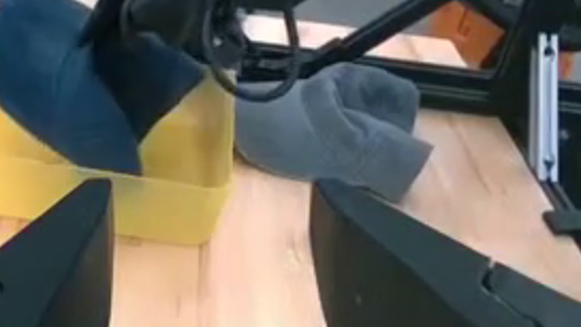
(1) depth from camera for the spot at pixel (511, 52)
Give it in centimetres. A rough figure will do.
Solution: 82 centimetres
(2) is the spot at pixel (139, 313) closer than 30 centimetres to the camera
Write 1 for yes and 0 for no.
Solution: 0
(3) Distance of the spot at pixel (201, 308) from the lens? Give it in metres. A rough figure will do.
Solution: 0.52 metres
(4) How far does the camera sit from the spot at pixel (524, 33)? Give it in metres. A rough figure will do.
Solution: 0.81 metres
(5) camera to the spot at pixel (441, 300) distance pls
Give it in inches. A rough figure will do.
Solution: 3 inches
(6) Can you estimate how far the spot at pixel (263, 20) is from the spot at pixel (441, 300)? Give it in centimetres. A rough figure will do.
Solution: 89 centimetres
